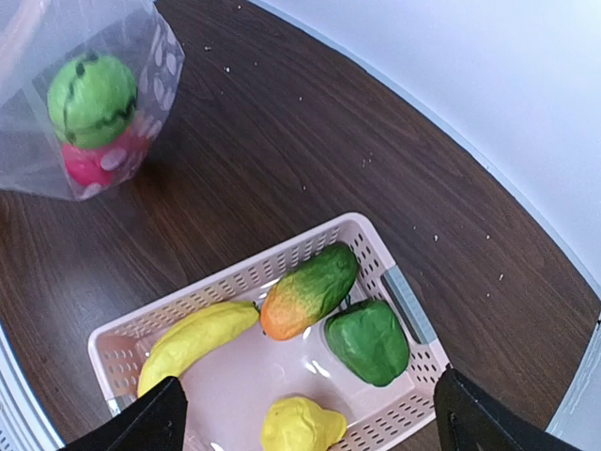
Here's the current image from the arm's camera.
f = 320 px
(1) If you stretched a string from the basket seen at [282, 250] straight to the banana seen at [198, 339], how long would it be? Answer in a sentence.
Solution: The basket seen at [282, 250] and the banana seen at [198, 339] sit about 11.1 cm from each other.
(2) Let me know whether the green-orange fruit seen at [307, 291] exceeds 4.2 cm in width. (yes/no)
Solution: Yes.
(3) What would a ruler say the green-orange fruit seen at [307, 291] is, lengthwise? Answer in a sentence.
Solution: The physical length of the green-orange fruit seen at [307, 291] comes to roughly 11.7 cm.
